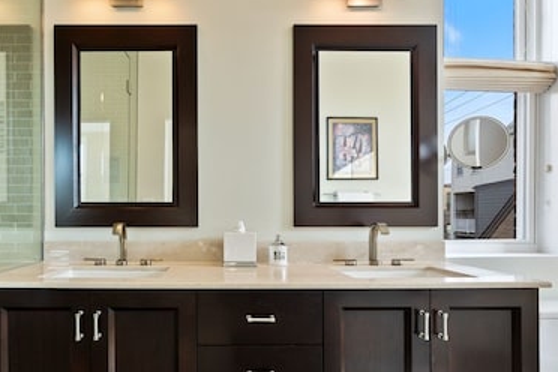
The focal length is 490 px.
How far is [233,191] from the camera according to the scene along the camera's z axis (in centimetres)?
217

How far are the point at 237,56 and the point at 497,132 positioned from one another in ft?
4.39

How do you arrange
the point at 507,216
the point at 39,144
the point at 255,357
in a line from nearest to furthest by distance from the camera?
the point at 255,357 < the point at 39,144 < the point at 507,216

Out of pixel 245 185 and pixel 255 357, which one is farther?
pixel 245 185

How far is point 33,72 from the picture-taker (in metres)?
2.10

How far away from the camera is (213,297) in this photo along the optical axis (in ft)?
5.27

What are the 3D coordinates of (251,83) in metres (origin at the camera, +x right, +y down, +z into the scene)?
(-0.12, -0.45, 2.19)

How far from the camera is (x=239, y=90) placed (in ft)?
7.17

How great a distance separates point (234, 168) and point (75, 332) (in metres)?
0.94

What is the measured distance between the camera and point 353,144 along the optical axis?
7.14 ft

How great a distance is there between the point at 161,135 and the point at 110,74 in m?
0.35

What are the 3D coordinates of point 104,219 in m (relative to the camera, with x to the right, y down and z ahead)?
(-0.77, 0.15, 2.13)

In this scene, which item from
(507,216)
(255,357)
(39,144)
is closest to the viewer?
(255,357)

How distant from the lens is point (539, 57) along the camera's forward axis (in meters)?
2.55

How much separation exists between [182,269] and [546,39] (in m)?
2.13

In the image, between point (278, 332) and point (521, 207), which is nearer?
point (278, 332)

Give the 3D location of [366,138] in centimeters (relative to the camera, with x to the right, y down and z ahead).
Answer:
(39, -21, 218)

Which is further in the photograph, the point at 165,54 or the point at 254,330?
the point at 165,54

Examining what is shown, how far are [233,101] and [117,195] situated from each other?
661 millimetres

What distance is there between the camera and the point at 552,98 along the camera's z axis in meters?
2.45

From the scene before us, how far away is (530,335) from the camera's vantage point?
1609 millimetres

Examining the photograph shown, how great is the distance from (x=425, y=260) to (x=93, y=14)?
1.83 m

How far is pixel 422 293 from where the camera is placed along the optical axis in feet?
5.31
